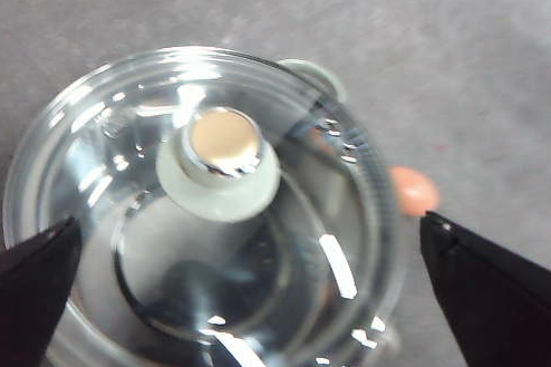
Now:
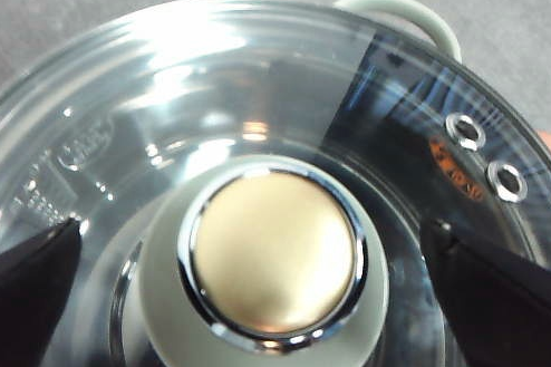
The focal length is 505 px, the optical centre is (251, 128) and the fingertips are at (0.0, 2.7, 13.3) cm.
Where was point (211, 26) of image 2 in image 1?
[198, 63]
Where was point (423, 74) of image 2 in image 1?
[312, 99]
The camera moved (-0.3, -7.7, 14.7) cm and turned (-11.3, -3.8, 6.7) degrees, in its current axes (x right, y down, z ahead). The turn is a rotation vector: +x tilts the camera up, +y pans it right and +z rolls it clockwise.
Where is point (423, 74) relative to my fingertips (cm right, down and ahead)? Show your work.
Match in image 1: (312, 99)
Lens distortion: small
Corrected for the turn = (312, 99) rotated by (11.3, 3.8, -6.7) degrees = (339, -13)
Parallax in y = -13 − 74 = -87 px
Pixels from centre = -13 − 128 = -141 px
Depth = (focal length × move down − pixels from centre × move ahead) / parallax = (505 × (-7.7) − (-141) × 14.7) / (-87) = (-3888.5 − (-2072.7)) / (-87) = -1815.8 / (-87) = 20.9 cm
Right of the camera = (x − centre x) × depth / focal length = (423 − 251) × 20.9 / 505 = 7.1 cm
Down from the camera = (y − centre y) × depth / focal length = (74 − 128) × 20.9 / 505 = -2.2 cm
Offset = (right, down, depth) − fingertips = (7.1, -2.2, 20.9) − (0.0, 2.7, 13.3) = (7.1, -4.9, 7.6) cm
Between the fingers? no
